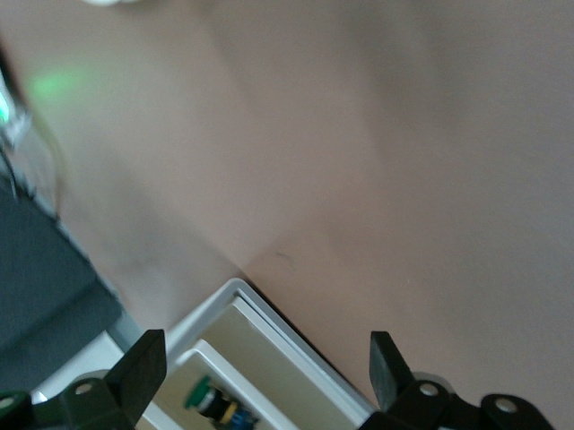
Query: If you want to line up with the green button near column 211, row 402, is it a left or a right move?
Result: The green button near column 211, row 402? left.
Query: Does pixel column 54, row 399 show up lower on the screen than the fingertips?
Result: Yes.
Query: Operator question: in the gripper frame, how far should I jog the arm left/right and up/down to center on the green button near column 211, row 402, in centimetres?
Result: You'd move 7.5 cm to the left and 15.5 cm down.
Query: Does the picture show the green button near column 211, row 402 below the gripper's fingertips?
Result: Yes.
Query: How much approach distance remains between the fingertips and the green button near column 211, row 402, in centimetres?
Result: 19.7 cm more.
